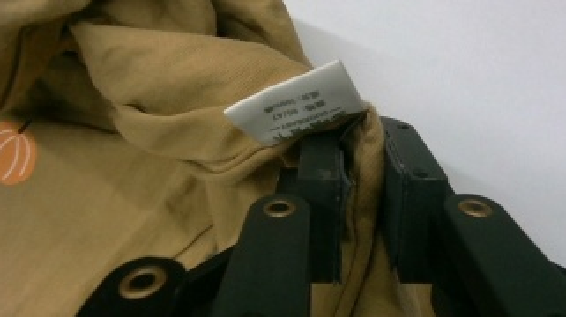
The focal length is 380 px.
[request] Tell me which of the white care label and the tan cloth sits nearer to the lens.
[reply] the white care label
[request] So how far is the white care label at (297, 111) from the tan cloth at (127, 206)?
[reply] 2.7 inches
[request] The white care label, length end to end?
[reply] 1.1 inches
